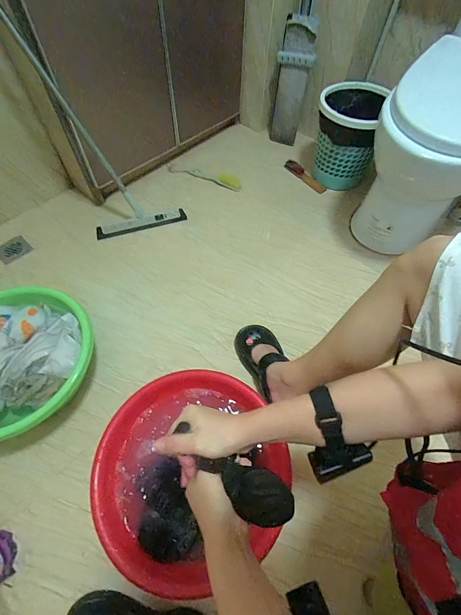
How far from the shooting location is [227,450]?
348 millimetres

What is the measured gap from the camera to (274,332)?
2.770ft

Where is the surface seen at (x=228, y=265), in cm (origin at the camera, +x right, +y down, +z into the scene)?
(-0.6, -13.5, 94.6)

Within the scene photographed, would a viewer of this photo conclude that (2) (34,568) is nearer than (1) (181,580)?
No

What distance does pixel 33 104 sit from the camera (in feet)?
2.844

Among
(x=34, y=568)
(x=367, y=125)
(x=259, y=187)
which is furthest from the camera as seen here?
(x=259, y=187)

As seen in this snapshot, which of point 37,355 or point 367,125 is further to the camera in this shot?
point 367,125

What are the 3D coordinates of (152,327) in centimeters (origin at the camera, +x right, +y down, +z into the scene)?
(-21.9, 5.6, 83.3)

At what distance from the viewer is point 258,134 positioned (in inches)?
50.57

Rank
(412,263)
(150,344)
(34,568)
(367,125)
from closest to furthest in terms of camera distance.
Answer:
(412,263)
(34,568)
(150,344)
(367,125)

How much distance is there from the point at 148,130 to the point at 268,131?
521 mm

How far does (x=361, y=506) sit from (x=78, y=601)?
0.573 m

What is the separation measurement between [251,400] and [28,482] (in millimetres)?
510

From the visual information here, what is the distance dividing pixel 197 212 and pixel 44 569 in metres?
1.004

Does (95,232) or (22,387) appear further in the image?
(95,232)

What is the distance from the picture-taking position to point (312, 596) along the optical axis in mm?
293

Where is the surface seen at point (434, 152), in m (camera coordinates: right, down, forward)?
(0.434, -0.330, 0.629)

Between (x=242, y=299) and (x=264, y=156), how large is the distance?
682 mm

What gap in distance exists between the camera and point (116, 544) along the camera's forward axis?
0.505m

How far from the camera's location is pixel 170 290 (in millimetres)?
908

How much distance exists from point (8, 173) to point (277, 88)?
40.13 inches

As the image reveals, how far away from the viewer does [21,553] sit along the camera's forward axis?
0.574 meters

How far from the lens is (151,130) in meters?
1.117
